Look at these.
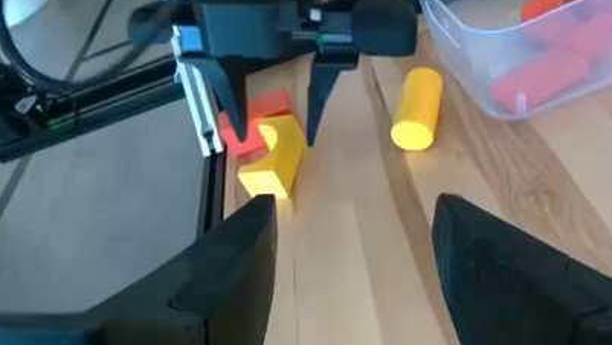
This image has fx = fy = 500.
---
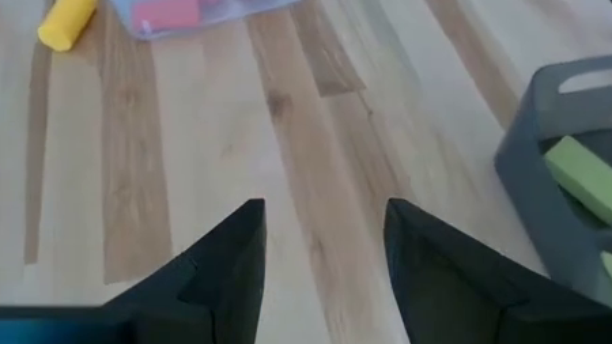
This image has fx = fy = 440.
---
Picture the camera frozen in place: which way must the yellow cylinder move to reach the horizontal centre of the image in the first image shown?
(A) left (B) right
A
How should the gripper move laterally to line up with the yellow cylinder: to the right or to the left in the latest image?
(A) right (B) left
B
